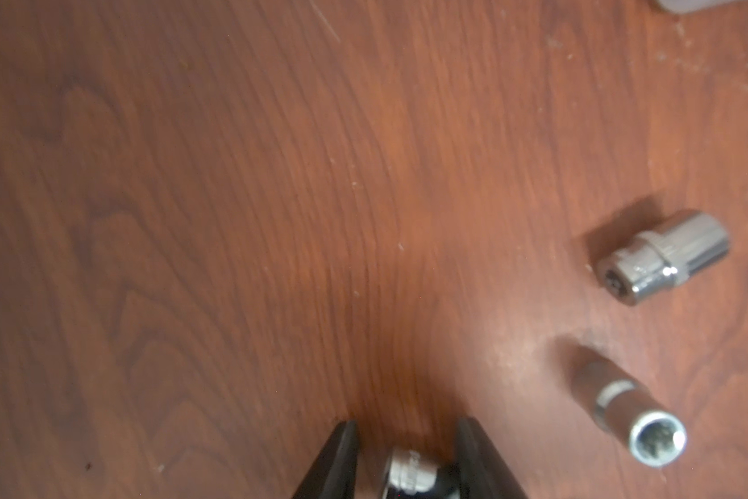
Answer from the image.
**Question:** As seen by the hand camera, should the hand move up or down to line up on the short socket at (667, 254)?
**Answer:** up

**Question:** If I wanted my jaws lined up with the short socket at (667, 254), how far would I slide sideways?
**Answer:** 67 mm to the right

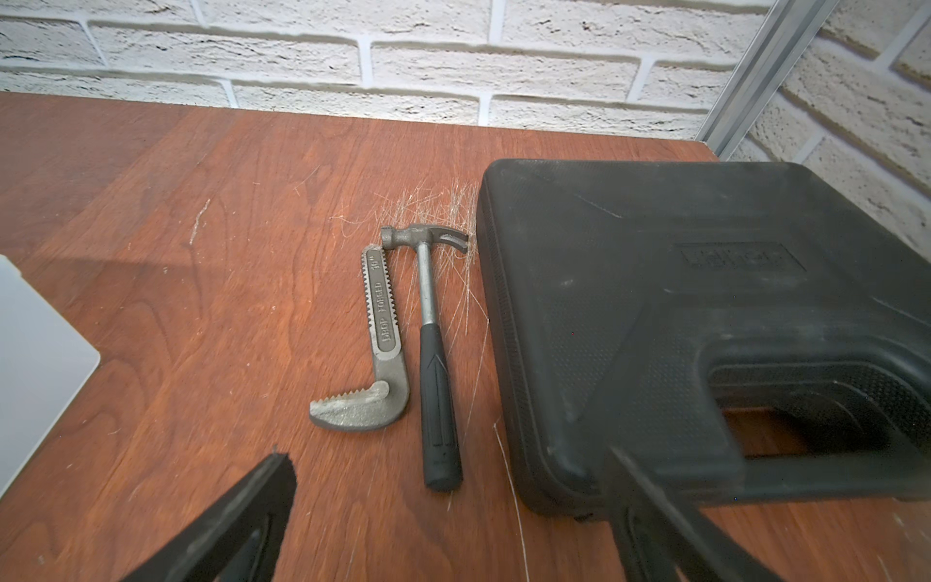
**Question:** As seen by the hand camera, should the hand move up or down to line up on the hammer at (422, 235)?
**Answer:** up

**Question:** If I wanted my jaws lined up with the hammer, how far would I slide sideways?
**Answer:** 22 mm to the left

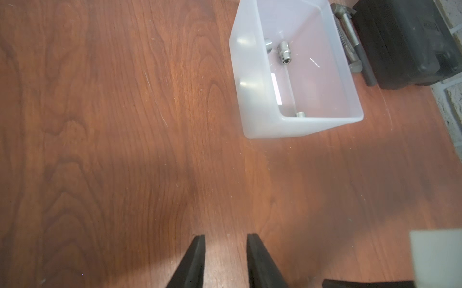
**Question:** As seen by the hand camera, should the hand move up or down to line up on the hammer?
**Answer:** up

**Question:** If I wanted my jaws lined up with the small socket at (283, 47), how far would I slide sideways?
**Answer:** 80 mm to the right

